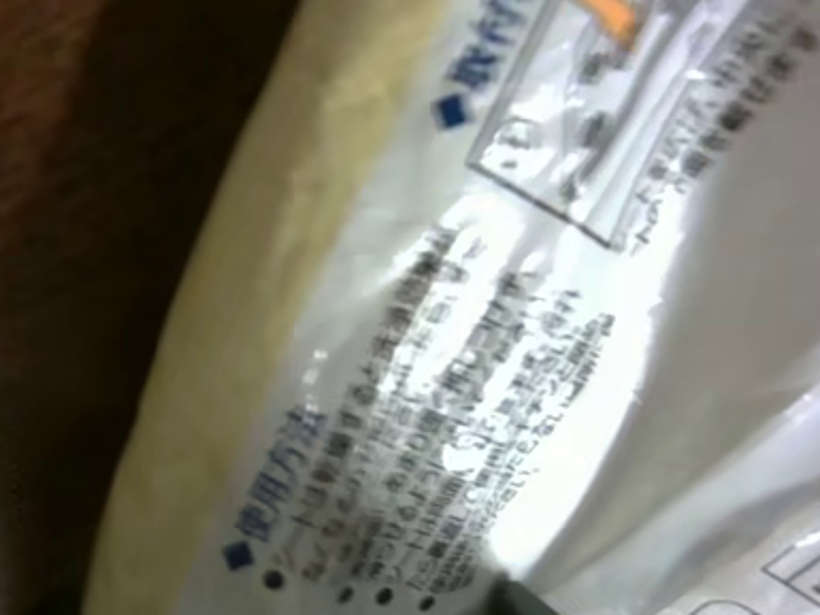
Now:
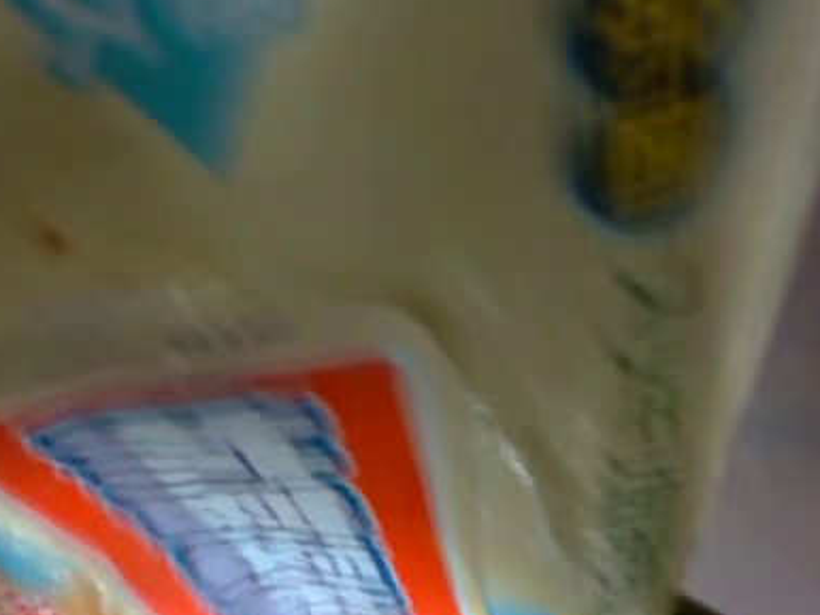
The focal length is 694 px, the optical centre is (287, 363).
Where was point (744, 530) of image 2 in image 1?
out of view
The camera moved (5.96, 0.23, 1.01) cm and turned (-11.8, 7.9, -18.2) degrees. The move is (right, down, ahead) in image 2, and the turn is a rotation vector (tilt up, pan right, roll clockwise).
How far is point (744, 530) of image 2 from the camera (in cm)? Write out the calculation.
Match in image 1: out of view, so can't triangulate
Depth ≈ 15.7 cm
